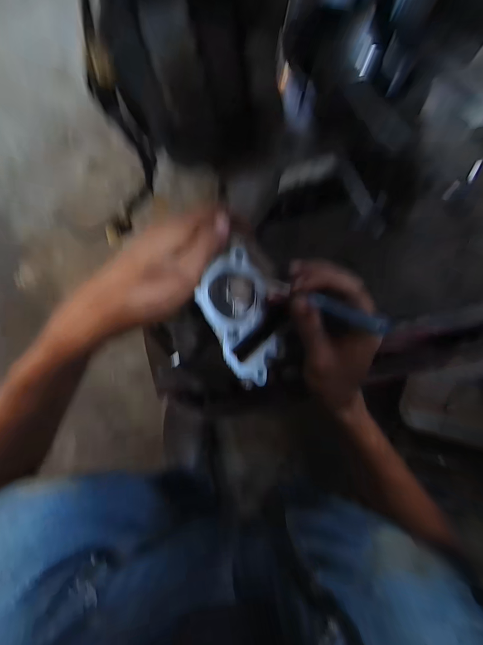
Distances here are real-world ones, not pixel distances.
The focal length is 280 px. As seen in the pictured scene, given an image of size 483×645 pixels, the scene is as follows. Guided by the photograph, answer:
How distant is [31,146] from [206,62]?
2.215 ft

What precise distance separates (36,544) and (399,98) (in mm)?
470

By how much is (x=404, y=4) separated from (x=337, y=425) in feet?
1.17

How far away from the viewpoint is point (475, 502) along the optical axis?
0.54 metres

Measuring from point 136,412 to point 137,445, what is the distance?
7.3 centimetres

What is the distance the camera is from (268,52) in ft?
0.76

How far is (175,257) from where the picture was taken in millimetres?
204

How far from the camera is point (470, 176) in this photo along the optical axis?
23.15 inches

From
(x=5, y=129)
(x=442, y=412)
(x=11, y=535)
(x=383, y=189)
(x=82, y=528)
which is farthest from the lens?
(x=5, y=129)

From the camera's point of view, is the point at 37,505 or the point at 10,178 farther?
the point at 10,178

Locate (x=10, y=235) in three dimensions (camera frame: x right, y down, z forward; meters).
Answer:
(-0.580, -0.219, 0.714)

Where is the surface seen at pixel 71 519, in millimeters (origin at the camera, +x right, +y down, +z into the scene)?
(-130, 151, 219)

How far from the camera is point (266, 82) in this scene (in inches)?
9.64

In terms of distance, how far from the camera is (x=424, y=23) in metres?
0.23

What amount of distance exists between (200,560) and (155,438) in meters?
0.30

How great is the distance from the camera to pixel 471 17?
9.07 inches

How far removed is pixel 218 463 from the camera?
605 millimetres

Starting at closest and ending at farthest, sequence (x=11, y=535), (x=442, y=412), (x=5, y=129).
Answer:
(x=11, y=535) < (x=442, y=412) < (x=5, y=129)

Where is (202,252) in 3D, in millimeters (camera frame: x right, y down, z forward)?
(-29, -52, 214)

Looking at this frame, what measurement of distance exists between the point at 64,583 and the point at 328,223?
0.39 m

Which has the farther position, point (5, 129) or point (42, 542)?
point (5, 129)

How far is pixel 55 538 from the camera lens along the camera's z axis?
203 millimetres

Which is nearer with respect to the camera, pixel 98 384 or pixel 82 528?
pixel 82 528
